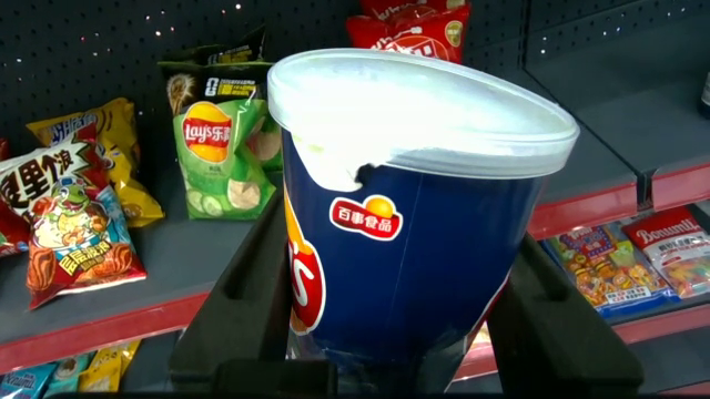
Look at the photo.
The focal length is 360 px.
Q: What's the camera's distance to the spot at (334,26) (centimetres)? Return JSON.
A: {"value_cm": 52.8}
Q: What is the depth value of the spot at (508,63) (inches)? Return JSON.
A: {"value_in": 23.3}
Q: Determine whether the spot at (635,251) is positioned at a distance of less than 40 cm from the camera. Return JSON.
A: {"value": false}
